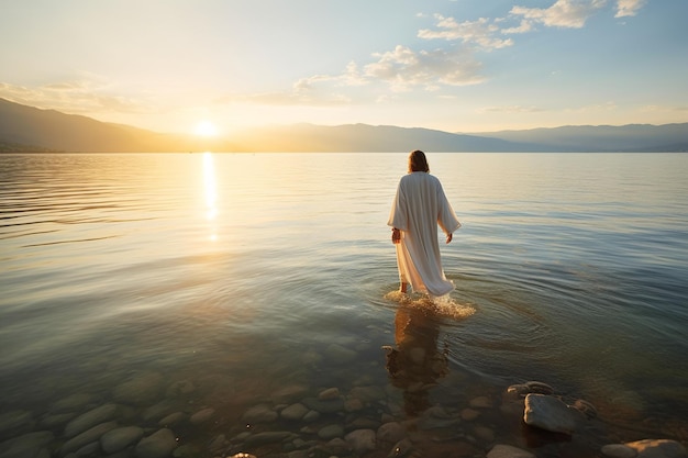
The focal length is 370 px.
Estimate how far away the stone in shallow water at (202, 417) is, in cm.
452.0
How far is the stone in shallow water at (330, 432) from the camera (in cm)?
423.0
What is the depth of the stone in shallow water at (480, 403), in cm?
467.6
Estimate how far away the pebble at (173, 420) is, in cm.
446.9
